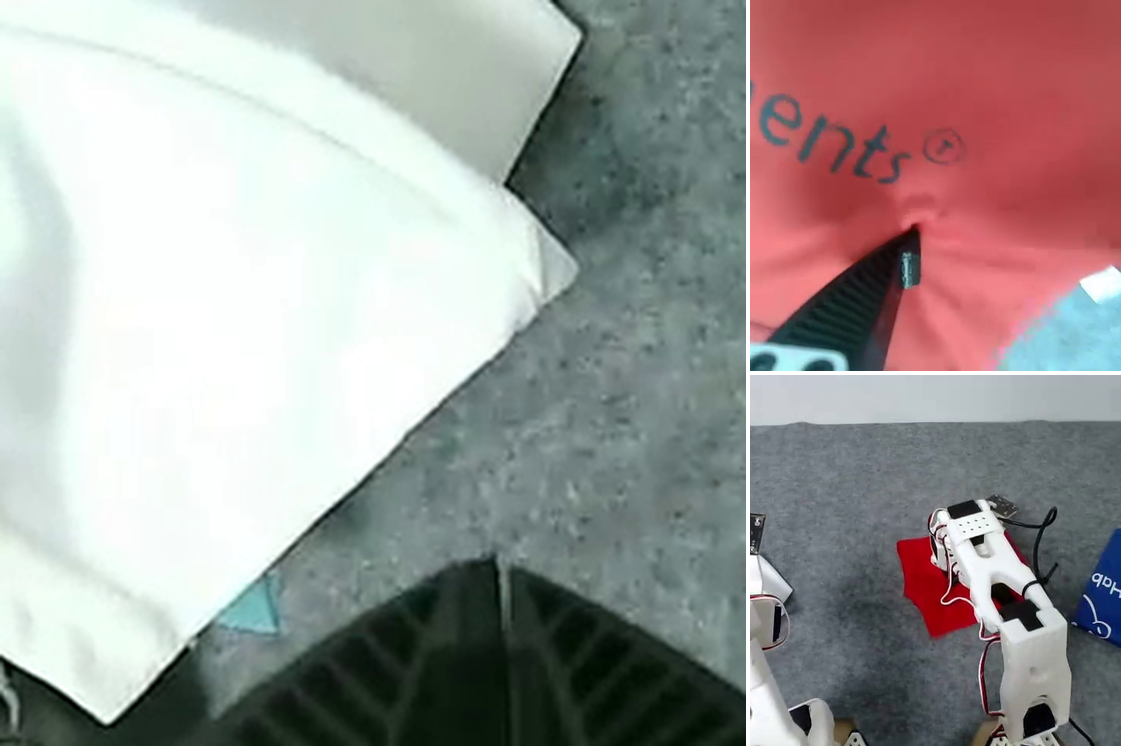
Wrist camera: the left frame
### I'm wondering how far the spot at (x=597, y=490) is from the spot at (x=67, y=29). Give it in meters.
0.116 meters

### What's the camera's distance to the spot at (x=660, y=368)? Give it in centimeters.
24.8 centimeters

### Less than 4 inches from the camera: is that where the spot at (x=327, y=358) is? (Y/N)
N

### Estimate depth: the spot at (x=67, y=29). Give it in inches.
8.0 inches

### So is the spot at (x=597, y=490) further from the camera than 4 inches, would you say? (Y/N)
Y

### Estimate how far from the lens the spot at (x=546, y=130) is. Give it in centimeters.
25.3 centimeters

